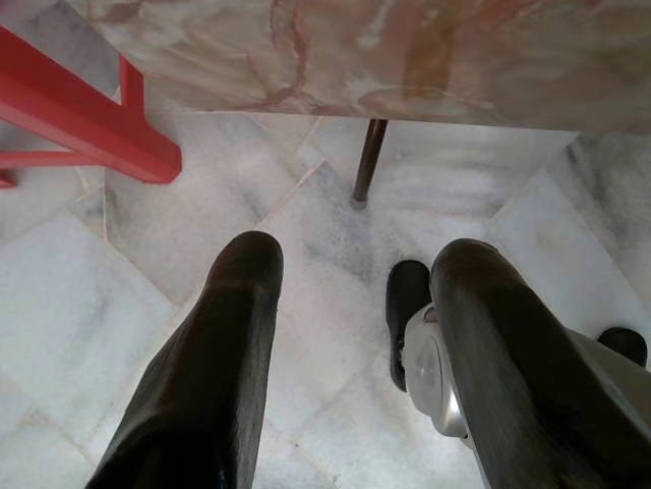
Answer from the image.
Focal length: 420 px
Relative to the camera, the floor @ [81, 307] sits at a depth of 68.5 centimetres.
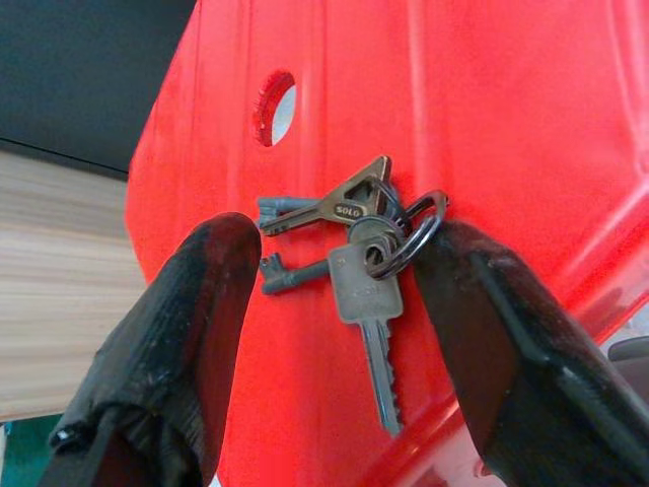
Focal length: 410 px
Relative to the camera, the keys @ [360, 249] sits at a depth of 10.3 centimetres.
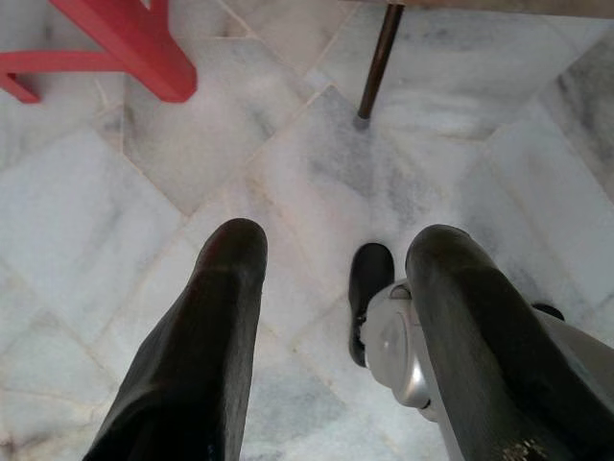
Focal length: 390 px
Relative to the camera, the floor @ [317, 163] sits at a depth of 65.8 centimetres.
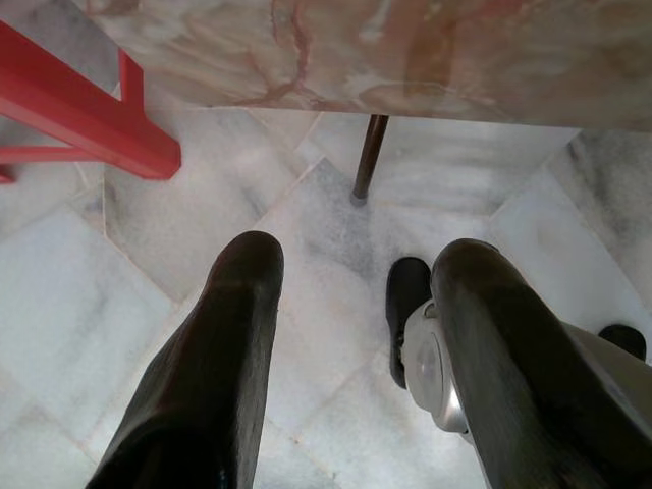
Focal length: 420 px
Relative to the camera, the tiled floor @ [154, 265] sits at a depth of 67.3 centimetres.
